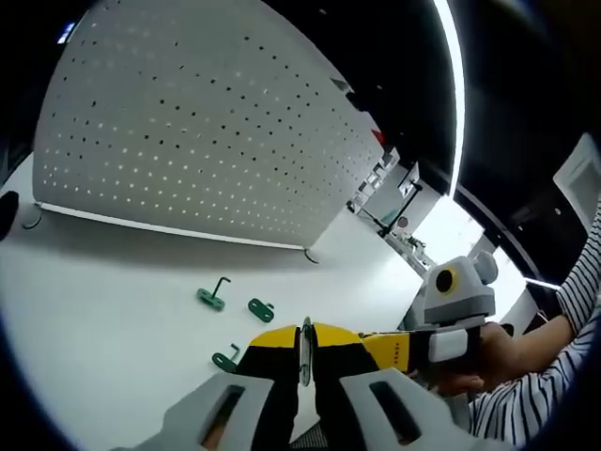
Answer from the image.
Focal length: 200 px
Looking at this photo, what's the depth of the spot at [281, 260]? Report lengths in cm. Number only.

47.1

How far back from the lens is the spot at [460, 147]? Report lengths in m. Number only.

2.142

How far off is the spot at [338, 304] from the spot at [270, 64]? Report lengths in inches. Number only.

19.9

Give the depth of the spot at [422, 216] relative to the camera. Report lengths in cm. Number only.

467.4

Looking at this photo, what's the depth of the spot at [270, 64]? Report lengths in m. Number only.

0.208

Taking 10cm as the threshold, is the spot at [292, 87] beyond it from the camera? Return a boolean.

true

